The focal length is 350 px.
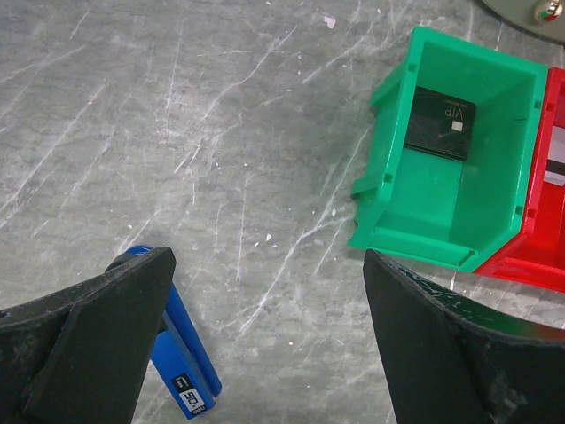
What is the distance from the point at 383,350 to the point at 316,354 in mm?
215

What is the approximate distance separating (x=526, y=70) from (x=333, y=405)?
0.341m

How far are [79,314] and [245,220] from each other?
0.244 metres

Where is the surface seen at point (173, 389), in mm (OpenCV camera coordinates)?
(-88, 143, 276)

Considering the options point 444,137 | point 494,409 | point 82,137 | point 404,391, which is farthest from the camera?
point 444,137

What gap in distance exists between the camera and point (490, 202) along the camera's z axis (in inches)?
12.05

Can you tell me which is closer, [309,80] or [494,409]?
[494,409]

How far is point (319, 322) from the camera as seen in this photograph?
0.331 metres

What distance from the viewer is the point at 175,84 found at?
325 mm

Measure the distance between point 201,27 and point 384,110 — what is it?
19.0 centimetres

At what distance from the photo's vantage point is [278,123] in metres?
0.335

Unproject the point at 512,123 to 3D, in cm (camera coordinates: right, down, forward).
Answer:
(20.0, -7.7, 30.1)

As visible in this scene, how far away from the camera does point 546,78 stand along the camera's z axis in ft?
0.944

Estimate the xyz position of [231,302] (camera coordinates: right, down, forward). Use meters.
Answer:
(-0.047, 0.084, 0.323)

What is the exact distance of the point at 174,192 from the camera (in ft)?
1.052

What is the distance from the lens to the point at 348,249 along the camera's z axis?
0.338m

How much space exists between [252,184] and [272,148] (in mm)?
40

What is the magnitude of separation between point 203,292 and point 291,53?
0.244 m

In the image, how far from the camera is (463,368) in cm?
7.7

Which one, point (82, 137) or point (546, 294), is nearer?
point (82, 137)

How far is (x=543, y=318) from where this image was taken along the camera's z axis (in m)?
0.359

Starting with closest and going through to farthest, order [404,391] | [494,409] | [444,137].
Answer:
1. [494,409]
2. [404,391]
3. [444,137]

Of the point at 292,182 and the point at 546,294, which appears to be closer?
the point at 292,182
